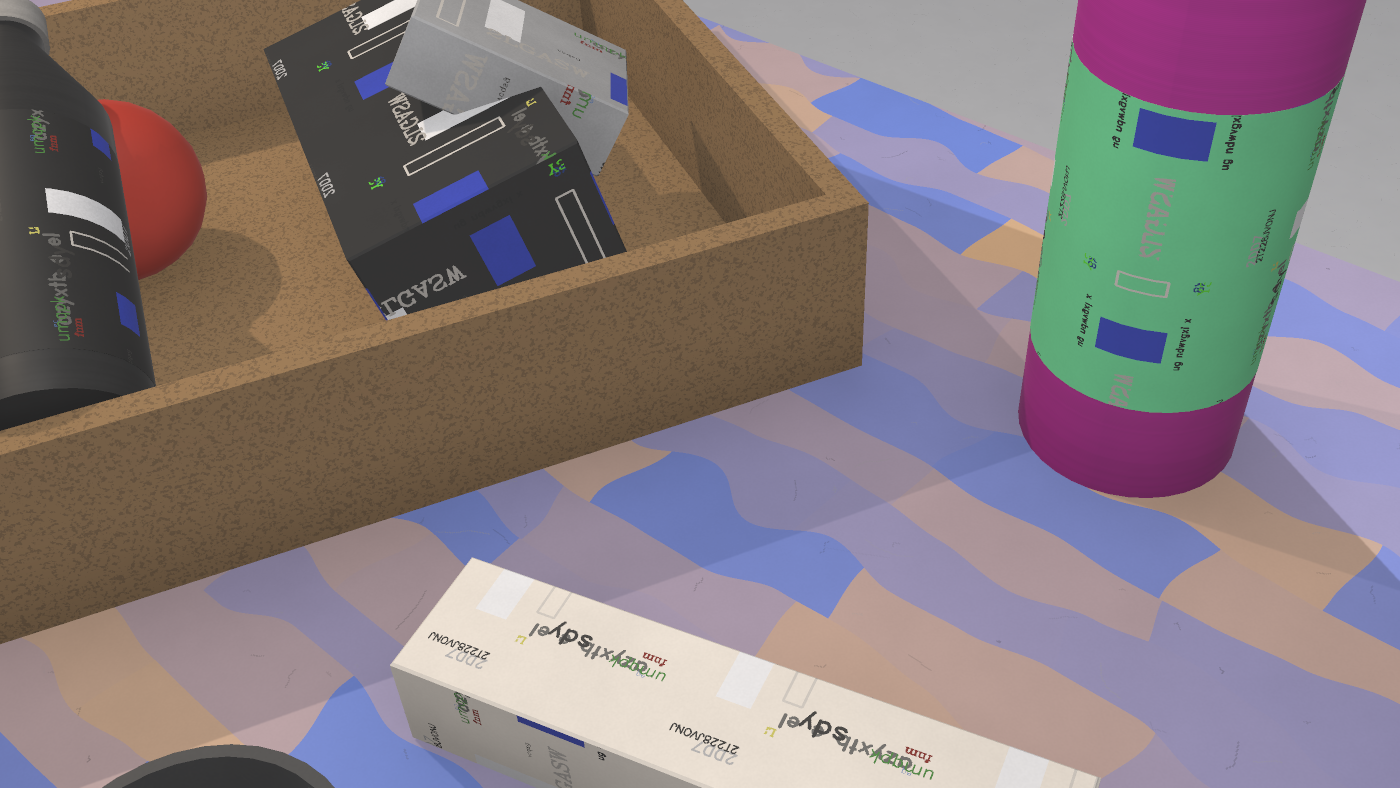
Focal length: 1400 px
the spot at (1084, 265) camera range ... 43.2 centimeters.
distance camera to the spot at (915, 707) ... 42.1 centimeters.
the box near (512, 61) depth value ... 52.0 centimeters.
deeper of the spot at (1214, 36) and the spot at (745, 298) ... The spot at (745, 298).
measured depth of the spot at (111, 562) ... 45.2 centimeters.
